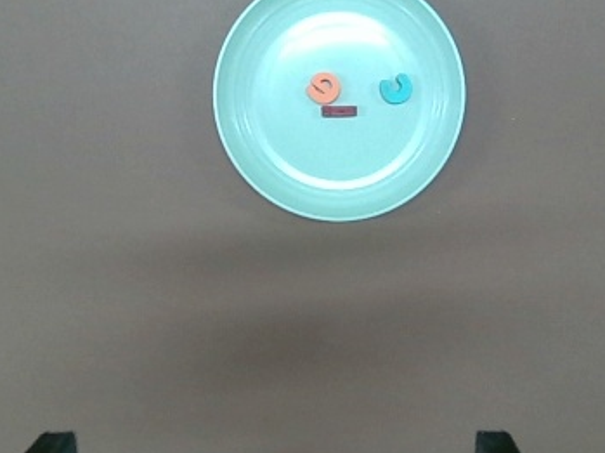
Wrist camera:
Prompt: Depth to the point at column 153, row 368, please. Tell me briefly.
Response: The distance between the lens and the point at column 153, row 368 is 60.0 cm.

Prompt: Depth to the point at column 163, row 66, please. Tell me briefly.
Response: The distance between the lens and the point at column 163, row 66 is 54.4 cm.

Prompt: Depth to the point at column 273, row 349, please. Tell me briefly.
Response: The distance between the lens and the point at column 273, row 349 is 59.4 cm.

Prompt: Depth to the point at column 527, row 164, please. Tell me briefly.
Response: The distance between the lens and the point at column 527, row 164 is 55.5 cm.

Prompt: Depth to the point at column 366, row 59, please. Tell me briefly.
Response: The distance between the lens and the point at column 366, row 59 is 53.1 cm.

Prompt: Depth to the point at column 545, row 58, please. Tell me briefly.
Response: The distance between the lens and the point at column 545, row 58 is 53.6 cm.

